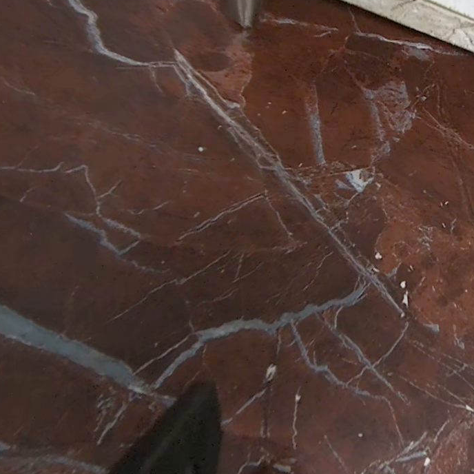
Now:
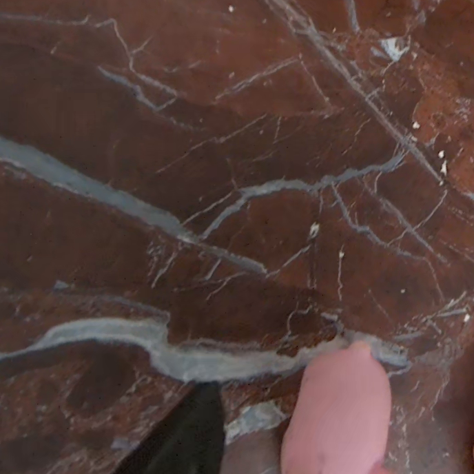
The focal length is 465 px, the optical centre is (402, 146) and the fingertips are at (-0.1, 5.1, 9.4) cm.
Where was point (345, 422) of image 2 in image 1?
out of view
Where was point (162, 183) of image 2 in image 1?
[118, 330]
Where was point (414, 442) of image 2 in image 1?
out of view
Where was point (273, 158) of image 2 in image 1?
[233, 297]
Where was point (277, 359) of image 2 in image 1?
out of view
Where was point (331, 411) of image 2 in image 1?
out of view
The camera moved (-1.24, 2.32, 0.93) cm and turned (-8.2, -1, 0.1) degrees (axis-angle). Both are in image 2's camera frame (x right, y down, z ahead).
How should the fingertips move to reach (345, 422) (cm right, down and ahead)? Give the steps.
Match in image 1: out of view, so can't triangulate
Depth ≈ 13.5 cm
Right of the camera ≈ -1.7 cm
Down from the camera ≈ 7.5 cm
Offset = (right, down, depth) - fingertips = (-1.7, 7.5, 13.5) - (-0.1, 5.1, 9.4) = (-1.6, 2.4, 4.1) cm
Would the fingertips close on that exact spot? no
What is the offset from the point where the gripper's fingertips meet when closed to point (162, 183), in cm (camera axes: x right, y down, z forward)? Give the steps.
Match in image 1: (118, 330)
Lens distortion: small, but non-square pixels can throw off triangulation
Depth ≈ 15.4 cm
Right of the camera = (x - centre x) · depth / focal length = (162 - 402) · 15.4 / 465 = -7.9 cm
Down from the camera = (y - centre y) · depth / focal length = (183 - 146) · 15.4 / 465 = 1.2 cm
Offset = (right, down, depth) - fingertips = (-7.9, 1.2, 15.4) - (-0.1, 5.1, 9.4) = (-7.8, -3.9, 6.0) cm
Would the fingertips close on that exact spot? no
